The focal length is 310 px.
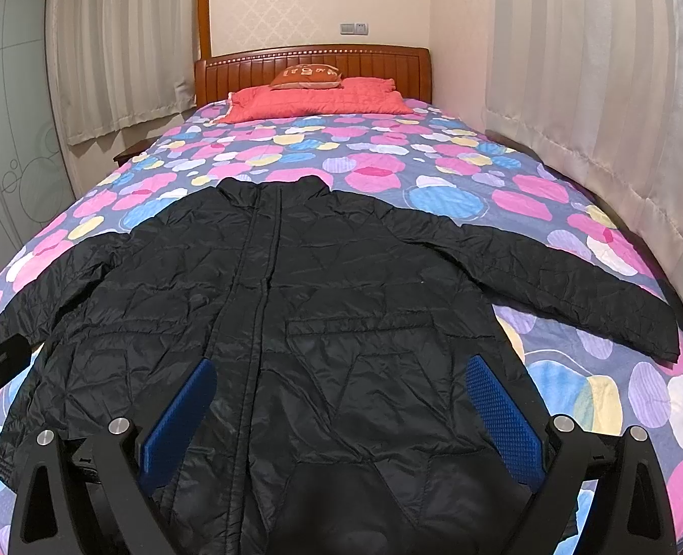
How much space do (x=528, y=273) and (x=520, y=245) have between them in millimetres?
59

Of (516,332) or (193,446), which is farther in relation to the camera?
(516,332)

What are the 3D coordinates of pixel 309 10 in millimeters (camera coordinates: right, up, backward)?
(-195, 1593, -1341)

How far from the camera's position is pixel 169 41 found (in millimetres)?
1273

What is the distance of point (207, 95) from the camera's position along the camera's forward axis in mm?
1549

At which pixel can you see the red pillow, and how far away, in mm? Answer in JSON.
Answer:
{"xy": [317, 99], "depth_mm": 1284}

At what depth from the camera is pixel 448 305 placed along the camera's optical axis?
301 mm

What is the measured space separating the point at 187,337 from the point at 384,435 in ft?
0.632

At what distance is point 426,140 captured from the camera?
2.968ft

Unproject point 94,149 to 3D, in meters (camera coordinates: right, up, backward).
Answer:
(-1.900, 0.973, -1.668)

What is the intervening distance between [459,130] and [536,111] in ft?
1.334

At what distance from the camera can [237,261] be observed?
0.383m

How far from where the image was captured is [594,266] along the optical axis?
35.5 centimetres

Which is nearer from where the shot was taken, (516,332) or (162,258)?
(516,332)

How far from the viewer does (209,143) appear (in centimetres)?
99.3

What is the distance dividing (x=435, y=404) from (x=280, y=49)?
1.955 meters

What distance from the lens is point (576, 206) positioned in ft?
1.793

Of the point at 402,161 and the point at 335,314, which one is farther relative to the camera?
the point at 402,161
